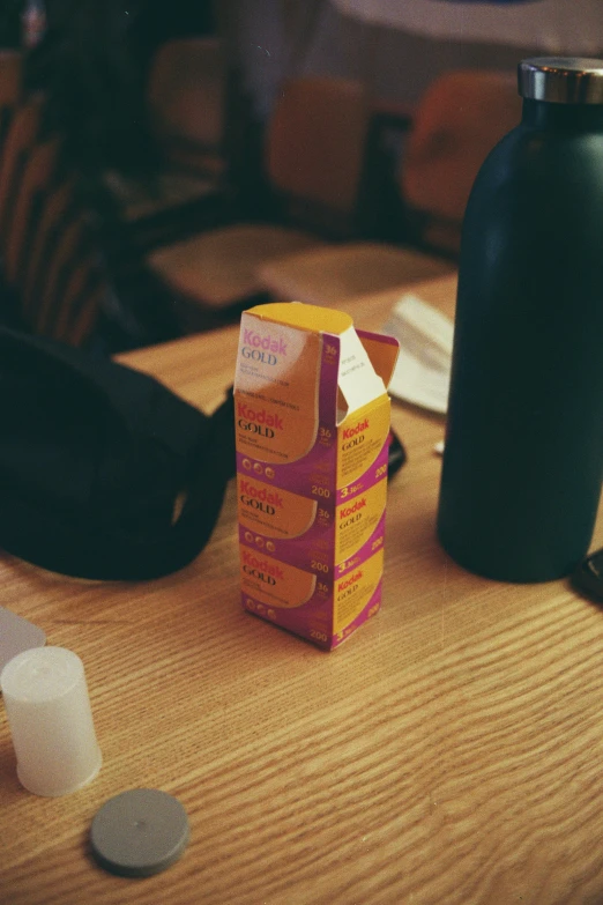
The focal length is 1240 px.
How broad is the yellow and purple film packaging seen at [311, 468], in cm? 6.3 centimetres.
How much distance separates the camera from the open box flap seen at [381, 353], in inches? 20.8 inches.
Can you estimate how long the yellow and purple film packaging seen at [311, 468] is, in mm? 143 millimetres.
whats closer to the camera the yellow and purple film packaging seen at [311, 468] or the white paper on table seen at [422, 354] The yellow and purple film packaging.
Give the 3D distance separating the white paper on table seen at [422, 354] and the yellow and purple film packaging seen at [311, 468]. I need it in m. 0.257 metres.
